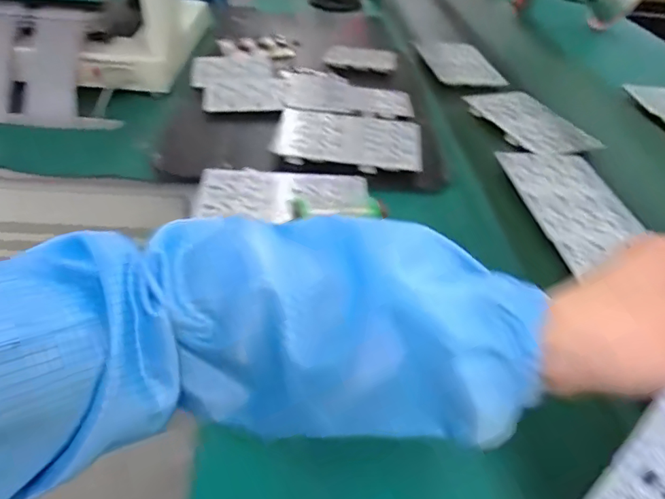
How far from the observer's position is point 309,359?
24.5cm

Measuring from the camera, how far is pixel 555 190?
2.175 feet

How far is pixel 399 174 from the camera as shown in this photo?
0.680m

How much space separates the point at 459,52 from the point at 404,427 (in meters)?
0.953

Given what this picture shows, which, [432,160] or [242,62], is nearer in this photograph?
[432,160]

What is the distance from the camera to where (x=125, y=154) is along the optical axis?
2.423 ft

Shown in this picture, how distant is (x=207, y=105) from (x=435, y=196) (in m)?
0.407

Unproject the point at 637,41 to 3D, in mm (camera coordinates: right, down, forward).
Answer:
(794, -542, 1270)

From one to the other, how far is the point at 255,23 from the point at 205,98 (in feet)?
1.596

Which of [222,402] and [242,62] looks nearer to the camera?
[222,402]

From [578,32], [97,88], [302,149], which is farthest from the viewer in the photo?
[578,32]

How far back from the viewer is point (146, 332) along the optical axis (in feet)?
0.847

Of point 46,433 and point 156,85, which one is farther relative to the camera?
point 156,85

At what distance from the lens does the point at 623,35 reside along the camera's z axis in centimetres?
127.3

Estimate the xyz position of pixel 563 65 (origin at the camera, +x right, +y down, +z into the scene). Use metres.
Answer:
(0.657, -0.523, 1.389)

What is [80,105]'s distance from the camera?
904mm

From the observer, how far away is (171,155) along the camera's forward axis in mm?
716

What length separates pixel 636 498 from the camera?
0.763 ft

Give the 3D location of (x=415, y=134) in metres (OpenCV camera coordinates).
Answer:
(0.126, -0.174, 0.742)

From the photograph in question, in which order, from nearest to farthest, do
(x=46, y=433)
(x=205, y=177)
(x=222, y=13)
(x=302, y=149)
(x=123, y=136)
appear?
(x=46, y=433), (x=205, y=177), (x=302, y=149), (x=123, y=136), (x=222, y=13)

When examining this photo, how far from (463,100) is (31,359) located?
829 mm

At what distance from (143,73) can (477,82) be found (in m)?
0.633

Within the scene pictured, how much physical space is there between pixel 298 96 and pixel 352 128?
4.89 inches
